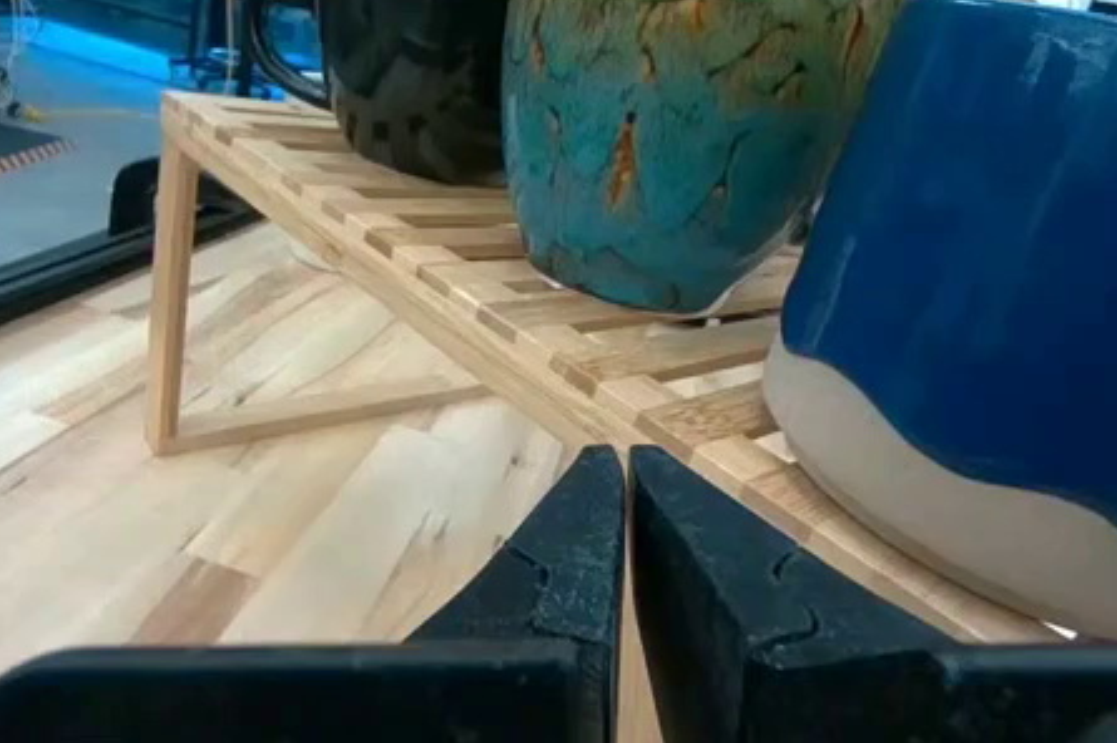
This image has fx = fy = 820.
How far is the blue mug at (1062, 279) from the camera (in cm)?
14.0
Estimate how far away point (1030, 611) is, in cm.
14.6
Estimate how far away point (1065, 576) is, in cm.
14.3
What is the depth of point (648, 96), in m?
0.198
